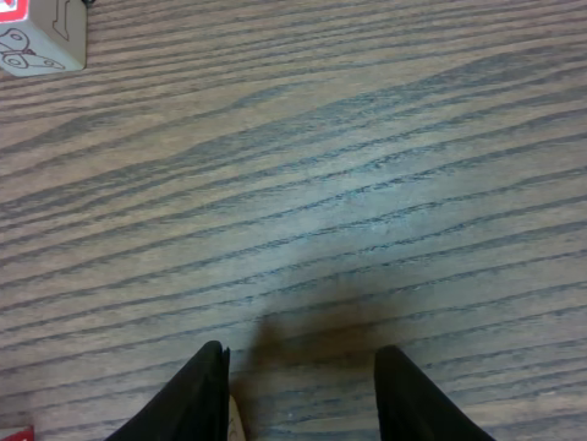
Before grasping, in my camera's picture, do I need to go up or down to point straight at the red-faced cube?
Up
How far is it, along the gripper's heading, from the fingertips to the red-faced cube?
2.9 in
teleop check: sideways distance from claw to the red-faced cube?
Left: 3.8 in
